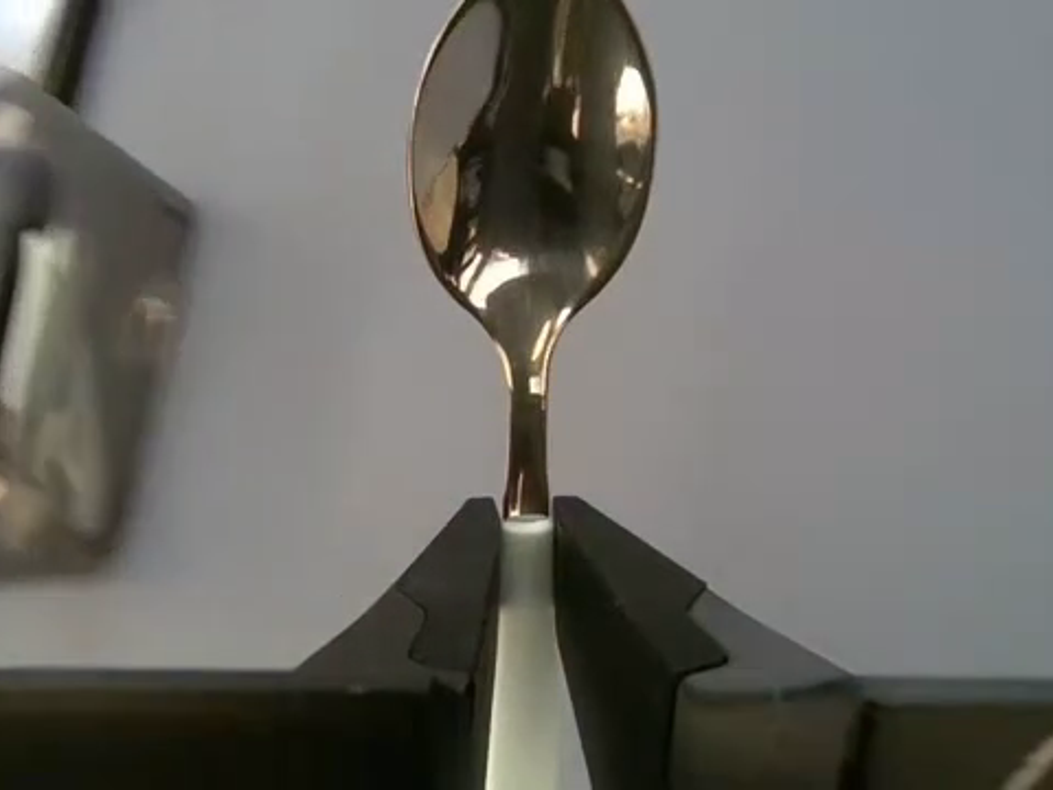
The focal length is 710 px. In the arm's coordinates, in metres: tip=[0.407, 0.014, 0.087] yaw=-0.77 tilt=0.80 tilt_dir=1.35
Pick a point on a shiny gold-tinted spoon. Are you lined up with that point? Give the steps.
Shiny gold-tinted spoon: at (529, 152)
Going straight down, the gripper lands at: (653, 568)
Gap right in the picture ≈ 0.013 m (measured parallel to the ground, though from here the point appears left of the landing spot)
Gap up in the picture ≈ 0.049 m
Picture right, in the arm's axes = (cos(yaw), sin(yaw)) = (cos(-0.77), sin(-0.77)) = (0.718, -0.696)
Picture up, in the arm's axes = (-sin(yaw), cos(yaw)) = (0.696, 0.718)
Move = gap right × picture right + gap up × picture up = 0.013 × (0.718, -0.696) + 0.049 × (0.696, 0.718) = (0.043, 0.026) m
New position = tip + move = (0.407, 0.014) + (0.043, 0.026) = (0.450, 0.040) m
Distance to move = √(0.043² + 0.026²) = 0.050 m
Lined up (within 0.02 m)? 0.050 ≥ 0.02, so no
